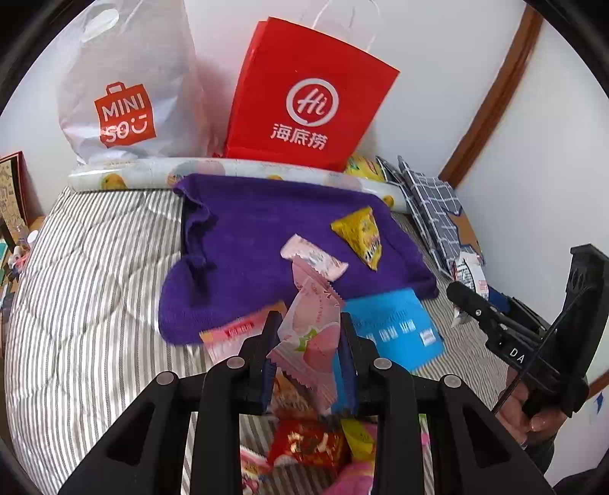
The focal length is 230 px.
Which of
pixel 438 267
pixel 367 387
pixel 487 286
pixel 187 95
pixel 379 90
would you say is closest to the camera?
pixel 367 387

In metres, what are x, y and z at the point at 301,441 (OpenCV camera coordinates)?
(-0.006, 0.139, 0.139)

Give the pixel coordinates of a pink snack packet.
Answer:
(308, 339)

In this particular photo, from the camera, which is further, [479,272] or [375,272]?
[375,272]

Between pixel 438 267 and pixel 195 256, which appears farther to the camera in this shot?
pixel 438 267

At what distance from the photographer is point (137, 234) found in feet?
0.74

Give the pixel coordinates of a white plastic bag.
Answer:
(125, 95)

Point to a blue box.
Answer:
(396, 327)

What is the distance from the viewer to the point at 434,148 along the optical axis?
23.50 inches

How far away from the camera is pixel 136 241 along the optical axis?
0.22 meters

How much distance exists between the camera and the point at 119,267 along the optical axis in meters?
0.19

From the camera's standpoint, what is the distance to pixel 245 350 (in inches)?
3.37

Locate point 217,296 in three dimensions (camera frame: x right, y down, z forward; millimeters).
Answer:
(-91, 36, 217)

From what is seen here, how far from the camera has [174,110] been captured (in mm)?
222

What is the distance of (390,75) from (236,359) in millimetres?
423

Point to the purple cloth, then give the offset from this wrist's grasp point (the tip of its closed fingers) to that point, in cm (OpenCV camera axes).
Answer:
(247, 228), offset (-7.9, -7.4, 16.3)

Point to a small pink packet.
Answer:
(314, 259)

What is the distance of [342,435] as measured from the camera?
0.15 metres

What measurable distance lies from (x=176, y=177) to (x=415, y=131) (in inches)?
23.63

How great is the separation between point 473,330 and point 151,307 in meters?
0.49

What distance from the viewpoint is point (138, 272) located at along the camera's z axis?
0.20 metres

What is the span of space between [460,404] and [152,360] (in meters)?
0.21

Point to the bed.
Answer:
(76, 266)
